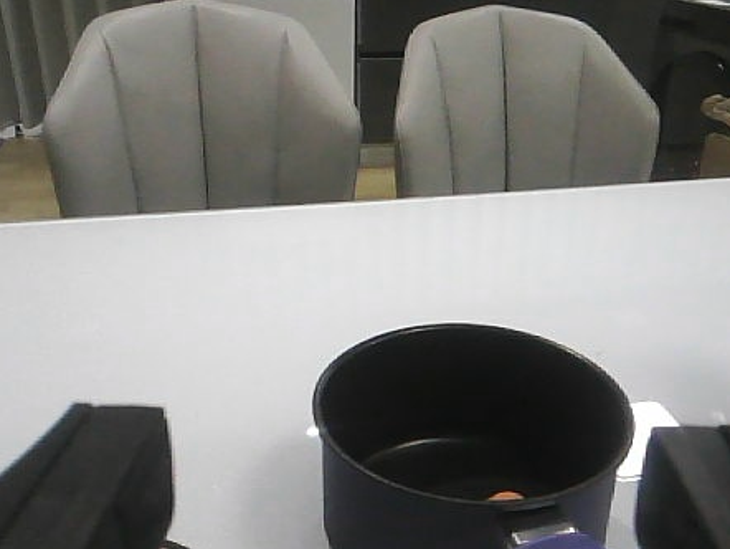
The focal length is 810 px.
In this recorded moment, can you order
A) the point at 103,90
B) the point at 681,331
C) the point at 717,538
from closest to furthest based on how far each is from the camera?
1. the point at 717,538
2. the point at 681,331
3. the point at 103,90

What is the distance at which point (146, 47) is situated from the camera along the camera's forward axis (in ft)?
4.301

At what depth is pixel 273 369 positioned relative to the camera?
2.040 ft

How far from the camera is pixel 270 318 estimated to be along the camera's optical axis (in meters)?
0.700

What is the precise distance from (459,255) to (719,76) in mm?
1599

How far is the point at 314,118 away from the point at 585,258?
630mm

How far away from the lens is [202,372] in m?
0.619

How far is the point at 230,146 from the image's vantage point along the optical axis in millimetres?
1372

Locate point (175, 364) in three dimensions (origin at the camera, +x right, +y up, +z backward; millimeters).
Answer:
(-144, -69, -629)

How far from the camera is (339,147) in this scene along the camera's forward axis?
4.301ft

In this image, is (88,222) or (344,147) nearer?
(88,222)

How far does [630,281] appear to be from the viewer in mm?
773

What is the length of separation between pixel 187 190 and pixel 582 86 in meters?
0.705

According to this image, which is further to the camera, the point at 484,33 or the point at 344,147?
the point at 484,33

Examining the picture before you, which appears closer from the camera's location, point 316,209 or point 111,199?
point 316,209

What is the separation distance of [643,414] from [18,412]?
17.09 inches

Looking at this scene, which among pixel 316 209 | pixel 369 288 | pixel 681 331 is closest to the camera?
pixel 681 331

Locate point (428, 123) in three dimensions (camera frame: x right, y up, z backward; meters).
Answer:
(0.104, 0.248, -1.325)

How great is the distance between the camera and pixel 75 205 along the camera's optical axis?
125.6cm

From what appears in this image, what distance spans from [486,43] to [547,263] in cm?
72.2

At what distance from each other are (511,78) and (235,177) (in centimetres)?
51.5

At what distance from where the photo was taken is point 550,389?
478 mm

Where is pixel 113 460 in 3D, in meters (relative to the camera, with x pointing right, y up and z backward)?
(-0.029, -0.021, -0.095)
